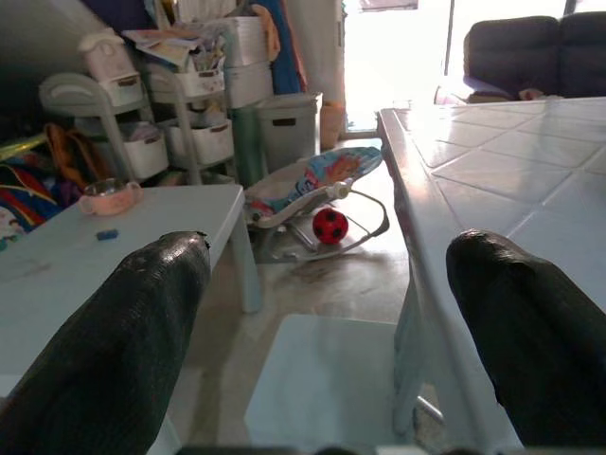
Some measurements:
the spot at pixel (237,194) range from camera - 108.6 cm
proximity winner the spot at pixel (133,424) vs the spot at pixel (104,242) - The spot at pixel (133,424)
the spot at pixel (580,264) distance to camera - 22.6 cm
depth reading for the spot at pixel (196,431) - 93.0 cm
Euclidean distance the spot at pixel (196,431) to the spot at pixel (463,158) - 88.6 cm
